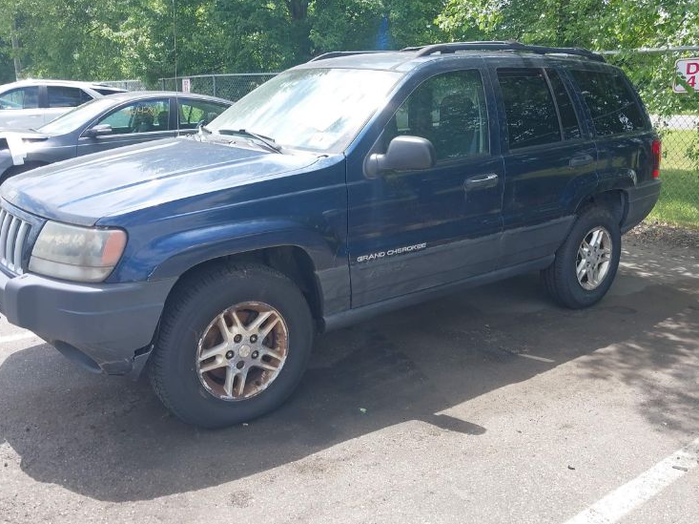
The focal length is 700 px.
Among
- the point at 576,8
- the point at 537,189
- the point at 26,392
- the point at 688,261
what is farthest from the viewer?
the point at 576,8

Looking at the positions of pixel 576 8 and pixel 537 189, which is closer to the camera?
pixel 537 189

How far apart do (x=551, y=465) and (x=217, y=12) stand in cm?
1686

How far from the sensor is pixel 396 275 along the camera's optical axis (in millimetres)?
4261

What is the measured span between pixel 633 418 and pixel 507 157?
185 cm

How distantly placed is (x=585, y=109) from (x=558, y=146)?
1.74 feet

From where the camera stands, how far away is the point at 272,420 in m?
3.86

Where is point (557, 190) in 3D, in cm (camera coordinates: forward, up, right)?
(508, 52, 152)

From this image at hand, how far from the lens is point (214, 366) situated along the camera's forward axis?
12.0ft

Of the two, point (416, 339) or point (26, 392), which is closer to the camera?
point (26, 392)

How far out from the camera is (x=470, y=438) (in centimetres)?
368

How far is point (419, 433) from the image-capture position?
12.2 ft

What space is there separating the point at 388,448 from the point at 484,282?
5.56 feet

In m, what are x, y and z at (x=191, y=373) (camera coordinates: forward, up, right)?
(3.55, -0.56, -0.79)

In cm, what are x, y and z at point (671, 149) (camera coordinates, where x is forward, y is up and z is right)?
(1330, 216, 619)

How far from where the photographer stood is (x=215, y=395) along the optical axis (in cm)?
366

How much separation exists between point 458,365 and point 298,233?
5.07ft

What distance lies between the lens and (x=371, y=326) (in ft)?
17.4

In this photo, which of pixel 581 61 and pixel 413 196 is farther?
pixel 581 61

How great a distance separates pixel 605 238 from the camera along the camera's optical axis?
224 inches

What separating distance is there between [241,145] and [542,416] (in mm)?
2399

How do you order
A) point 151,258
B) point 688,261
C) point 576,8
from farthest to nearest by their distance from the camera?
1. point 576,8
2. point 688,261
3. point 151,258

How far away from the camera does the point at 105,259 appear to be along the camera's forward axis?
3283 mm
